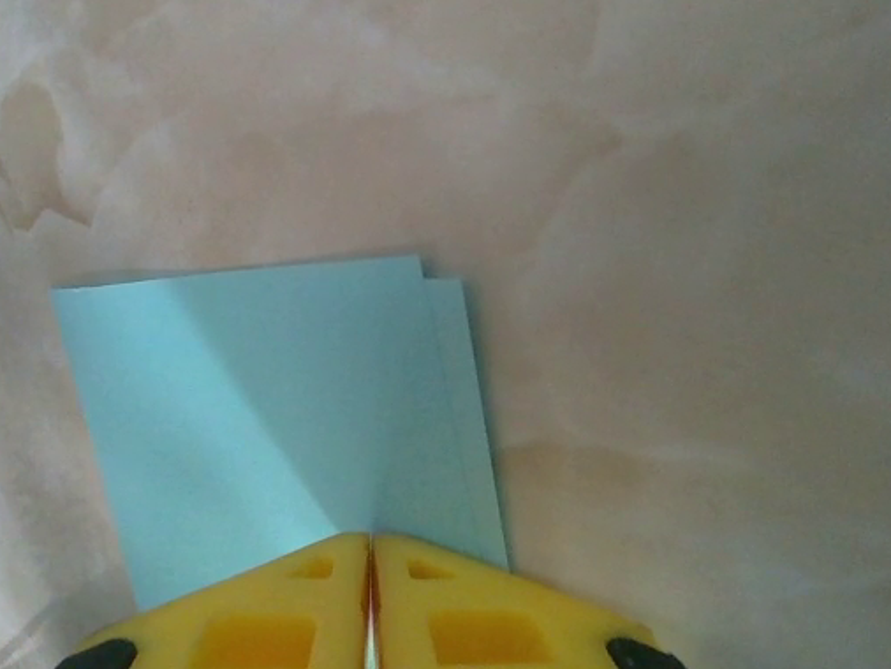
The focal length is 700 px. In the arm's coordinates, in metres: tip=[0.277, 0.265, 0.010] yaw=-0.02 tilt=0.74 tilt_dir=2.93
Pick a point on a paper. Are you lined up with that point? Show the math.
Paper: at (275, 409)
Where the gripper would land if lowered straight down: (378, 567)
Gap right in the image ~ -0.017 m
Gap up in the image ~ 0.019 m
Image right, in the arm's axes = (cos(yaw), sin(yaw)) = (cos(-0.02), sin(-0.02)) = (1.000, -0.020)
Image up, in the arm's axes = (-sin(yaw), cos(yaw)) = (0.020, 1.000)
Move = gap right * image right + gap up * image up = -0.017 * (1.000, -0.020) + 0.019 * (0.020, 1.000) = (-0.017, 0.019) m
Goal = tip + move = (0.277, 0.265) + (-0.017, 0.019) = (0.260, 0.284) m
Length of the move = sqrt((-0.017)**2 + 0.019**2) = 0.025 m
Lined up (within 0.02 m)? 0.025 >= 0.02, so no
